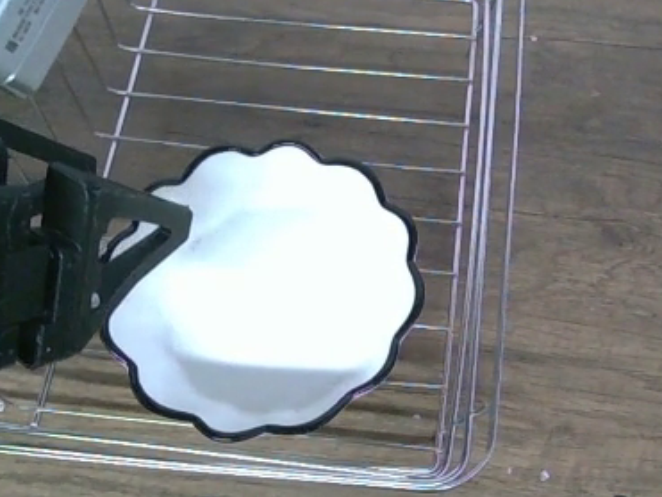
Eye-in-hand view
- Which one is more distant from the lens: the spot at column 409, row 89 or the spot at column 186, row 462?
- The spot at column 409, row 89 is further.
- depth from camera for the spot at column 422, row 200
I need it in millimeters.
- Somewhere near 400 mm.
- Quick one: depth of the spot at column 577, row 179? I need it in millimeters.
- 395 mm from the camera.
- I need the actual distance from the spot at column 577, row 179 to the spot at column 409, row 89, not the on-screen one. I need it in millimeters.
- Straight line: 116 mm.
- For the spot at column 373, row 4 and the spot at column 502, row 385, which is farther from the camera?
- Probably the spot at column 373, row 4.
- Camera distance of the spot at column 204, row 455? I need it in millimeters.
- About 355 mm from the camera.
- What distance separates the spot at column 186, row 462 from the spot at column 422, row 200? I need it in millimeters.
- The distance is about 190 mm.
